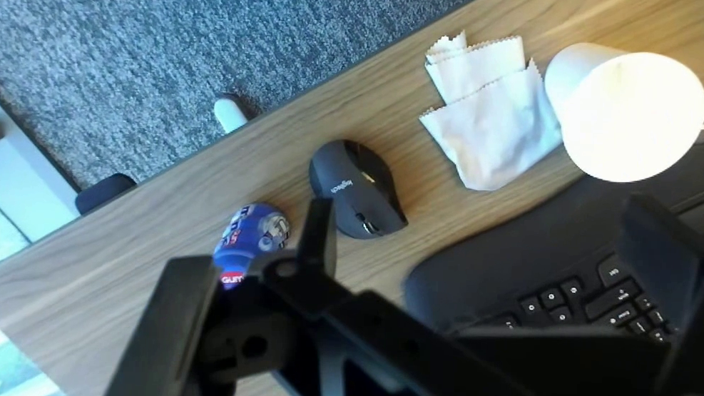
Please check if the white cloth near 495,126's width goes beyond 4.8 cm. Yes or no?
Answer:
yes
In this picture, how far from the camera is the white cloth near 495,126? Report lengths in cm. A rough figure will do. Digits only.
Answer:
45
